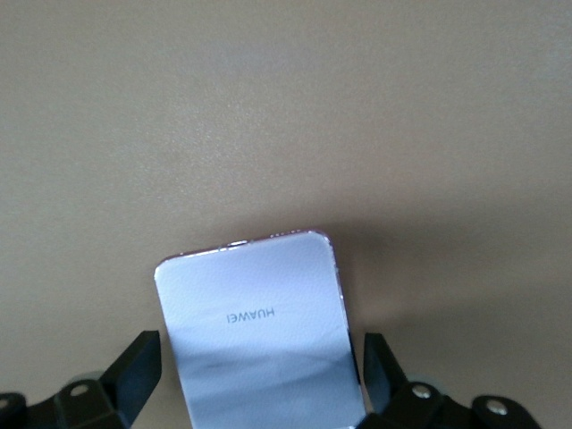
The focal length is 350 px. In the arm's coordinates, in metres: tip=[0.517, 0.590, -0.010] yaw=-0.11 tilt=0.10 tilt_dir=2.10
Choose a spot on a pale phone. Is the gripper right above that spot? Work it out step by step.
Pale phone: at (259, 326)
Going straight down, the gripper lands at: (265, 341)
Error right in the picture ~ 0.002 m
Error up in the picture ~ 0.019 m
Picture right, in the arm's axes = (cos(yaw), sin(yaw)) = (cos(-0.11), sin(-0.11)) = (0.994, -0.110)
Picture up, in the arm's axes = (-sin(yaw), cos(yaw)) = (0.110, 0.994)
Move = error right * picture right + error up * picture up = 0.002 * (0.994, -0.110) + 0.019 * (0.110, 0.994) = (0.004, 0.019) m
New position = tip + move = (0.517, 0.590) + (0.004, 0.019) = (0.521, 0.609) m
Distance to move = sqrt(0.004**2 + 0.019**2) = 0.019 m
Lined up (within 0.02 m)? 0.019 < 0.02, so yes
